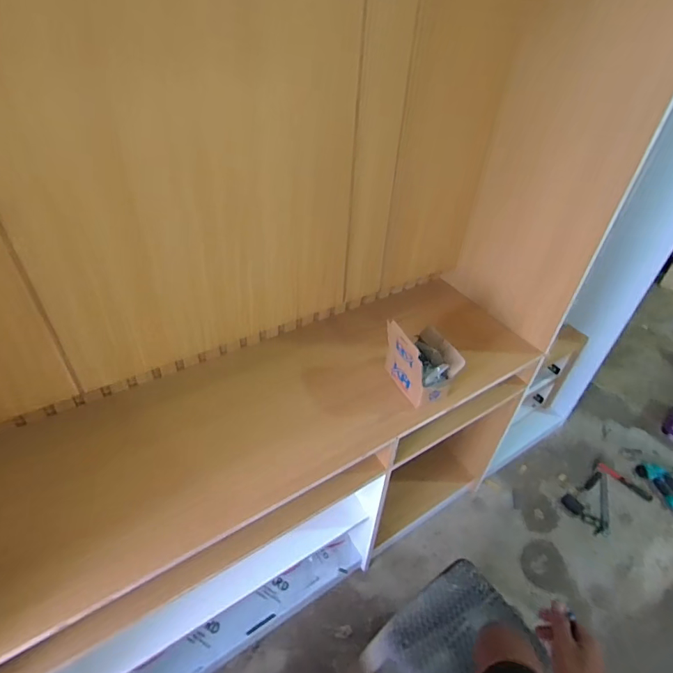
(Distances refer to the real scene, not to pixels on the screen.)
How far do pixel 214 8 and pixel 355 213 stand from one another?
0.55 metres

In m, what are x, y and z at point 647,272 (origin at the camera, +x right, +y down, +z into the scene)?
(1.290, -0.270, 1.695)

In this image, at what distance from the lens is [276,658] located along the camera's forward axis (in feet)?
4.89

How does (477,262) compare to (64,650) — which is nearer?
(64,650)

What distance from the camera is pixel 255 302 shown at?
3.656 feet

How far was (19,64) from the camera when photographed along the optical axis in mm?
616

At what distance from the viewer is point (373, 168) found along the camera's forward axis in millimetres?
1059

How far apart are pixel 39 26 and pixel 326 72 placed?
0.48 m

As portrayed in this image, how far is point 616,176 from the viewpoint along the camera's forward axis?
3.213 ft

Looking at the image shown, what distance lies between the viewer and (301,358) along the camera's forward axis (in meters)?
1.22

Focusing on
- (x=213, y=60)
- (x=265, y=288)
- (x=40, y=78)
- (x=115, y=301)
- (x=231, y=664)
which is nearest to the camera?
(x=40, y=78)

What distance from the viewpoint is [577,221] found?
1.13m

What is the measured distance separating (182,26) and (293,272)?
0.59 m

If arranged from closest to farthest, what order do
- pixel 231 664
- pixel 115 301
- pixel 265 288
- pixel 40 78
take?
pixel 40 78, pixel 115 301, pixel 265 288, pixel 231 664

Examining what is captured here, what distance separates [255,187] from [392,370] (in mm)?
585

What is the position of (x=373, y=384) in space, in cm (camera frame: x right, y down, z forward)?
(9.7, 12.3, 111.1)

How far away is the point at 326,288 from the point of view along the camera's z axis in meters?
1.26

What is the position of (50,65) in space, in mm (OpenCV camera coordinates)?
(-433, -412, 637)

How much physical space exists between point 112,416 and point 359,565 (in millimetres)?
1063

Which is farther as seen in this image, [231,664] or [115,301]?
[231,664]

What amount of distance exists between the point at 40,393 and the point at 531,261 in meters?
1.36

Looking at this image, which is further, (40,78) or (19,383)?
(19,383)

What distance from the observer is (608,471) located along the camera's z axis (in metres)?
2.02
